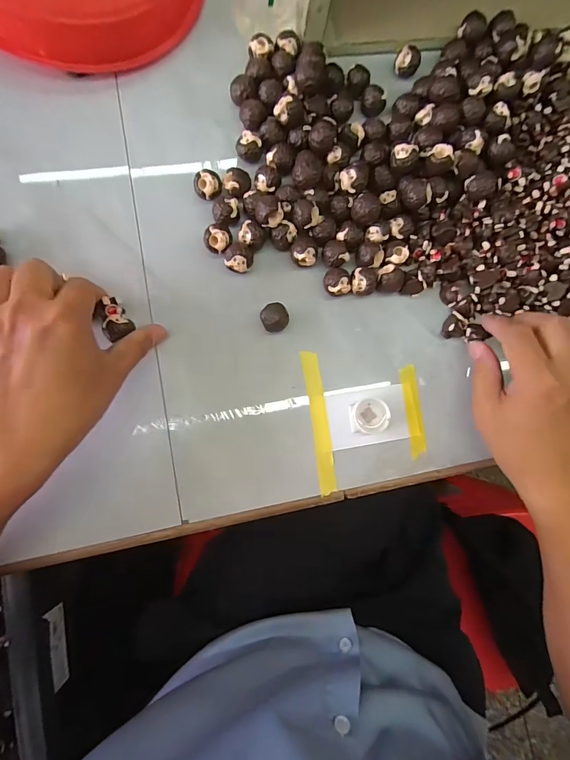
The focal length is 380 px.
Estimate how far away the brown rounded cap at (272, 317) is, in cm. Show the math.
Edge pixels: (274, 302), (274, 333)
Actual size ≈ 2.8 cm
Size in the image = 333 − 302 = 31 px
Distance from the camera = focal length × actual size ÷ size in the image = 380 × 2.8 ÷ 31 = 34.3 cm
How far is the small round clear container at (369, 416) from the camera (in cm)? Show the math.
Edge pixels: (353, 416), (390, 416)
Actual size ≈ 3.4 cm
Size in the image = 390 − 353 = 37 px
Distance from the camera = focal length × actual size ÷ size in the image = 380 × 3.4 ÷ 37 = 34.9 cm
